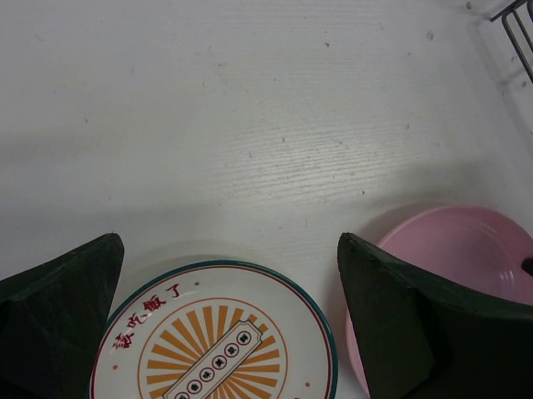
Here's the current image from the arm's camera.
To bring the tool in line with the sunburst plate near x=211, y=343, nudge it left.
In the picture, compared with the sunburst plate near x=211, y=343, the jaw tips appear higher.
